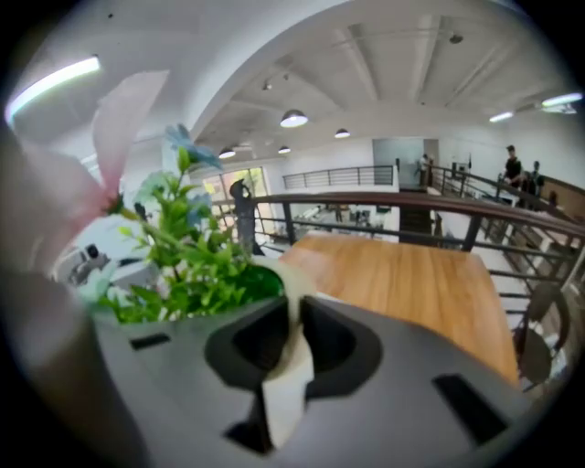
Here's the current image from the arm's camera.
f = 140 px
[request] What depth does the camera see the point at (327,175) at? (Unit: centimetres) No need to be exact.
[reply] about 637 centimetres
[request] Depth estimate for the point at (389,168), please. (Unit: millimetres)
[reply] about 4904 millimetres
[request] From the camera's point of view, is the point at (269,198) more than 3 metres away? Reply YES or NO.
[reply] NO
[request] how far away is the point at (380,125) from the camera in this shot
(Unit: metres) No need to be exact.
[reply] about 4.12 metres
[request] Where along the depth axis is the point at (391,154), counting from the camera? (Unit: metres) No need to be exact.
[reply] about 4.66 metres
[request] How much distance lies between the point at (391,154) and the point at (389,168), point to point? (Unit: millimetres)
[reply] about 637 millimetres
